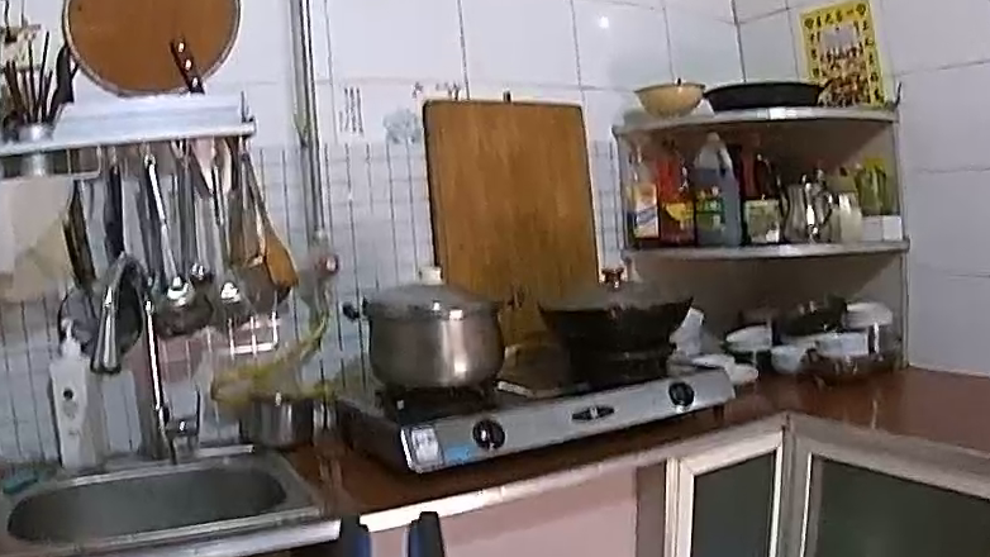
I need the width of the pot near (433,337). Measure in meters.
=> 0.24
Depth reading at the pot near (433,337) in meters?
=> 1.32
